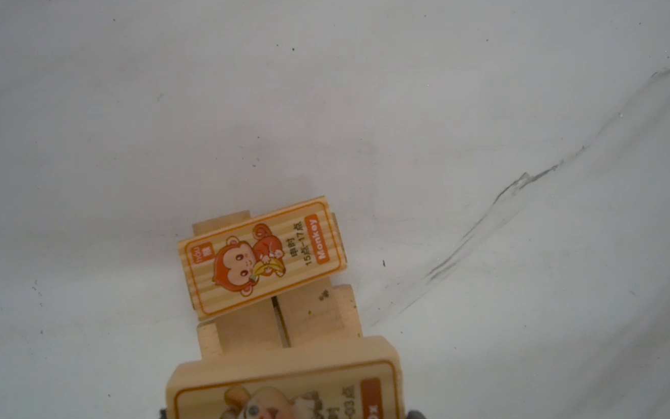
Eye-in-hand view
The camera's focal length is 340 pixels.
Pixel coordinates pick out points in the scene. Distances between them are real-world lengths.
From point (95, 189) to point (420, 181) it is 18.2 cm.
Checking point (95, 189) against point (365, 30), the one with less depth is point (95, 189).
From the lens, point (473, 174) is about 22.9 cm away.
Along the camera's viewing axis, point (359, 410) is 8.6 cm out.
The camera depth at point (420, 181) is 21.8 cm.
